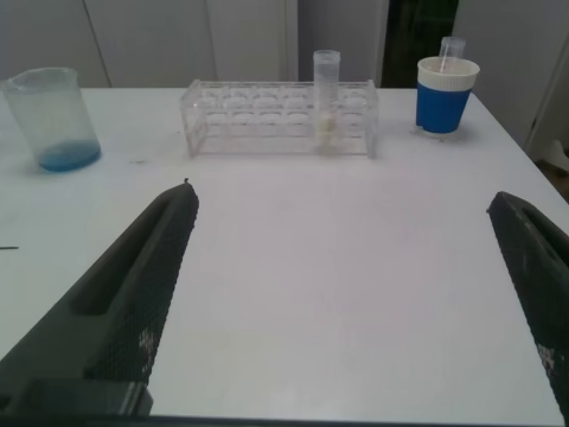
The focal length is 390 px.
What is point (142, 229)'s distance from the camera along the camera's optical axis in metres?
0.099

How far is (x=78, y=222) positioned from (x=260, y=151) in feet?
0.721

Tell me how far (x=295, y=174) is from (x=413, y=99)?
0.979ft

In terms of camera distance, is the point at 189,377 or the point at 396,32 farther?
the point at 396,32

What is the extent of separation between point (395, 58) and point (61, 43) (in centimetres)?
200.5

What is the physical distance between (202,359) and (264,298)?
0.067m

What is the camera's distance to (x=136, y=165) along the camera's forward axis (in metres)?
0.492

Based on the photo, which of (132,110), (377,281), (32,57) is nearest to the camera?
(377,281)

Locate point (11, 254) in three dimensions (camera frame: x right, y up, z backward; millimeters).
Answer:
(-253, -38, -372)

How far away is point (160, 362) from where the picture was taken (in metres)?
0.276

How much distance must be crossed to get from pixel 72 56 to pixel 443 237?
4.819 ft

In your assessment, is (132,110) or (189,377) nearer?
(189,377)

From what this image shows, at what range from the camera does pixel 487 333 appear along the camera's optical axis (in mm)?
275

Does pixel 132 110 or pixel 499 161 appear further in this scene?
pixel 132 110

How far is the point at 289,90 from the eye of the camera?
51.3 cm

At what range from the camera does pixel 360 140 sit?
0.493 m

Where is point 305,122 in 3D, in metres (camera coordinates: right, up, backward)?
(0.027, 0.112, -0.478)

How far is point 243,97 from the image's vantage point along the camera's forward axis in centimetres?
51.4

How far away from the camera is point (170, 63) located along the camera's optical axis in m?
1.391

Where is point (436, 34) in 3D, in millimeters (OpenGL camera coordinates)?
(938, 1097, -2306)

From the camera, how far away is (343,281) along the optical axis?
12.72 inches

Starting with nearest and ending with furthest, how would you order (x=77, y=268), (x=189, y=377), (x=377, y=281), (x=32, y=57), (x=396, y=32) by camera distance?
1. (x=189, y=377)
2. (x=377, y=281)
3. (x=77, y=268)
4. (x=32, y=57)
5. (x=396, y=32)

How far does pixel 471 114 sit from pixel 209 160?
0.396 meters
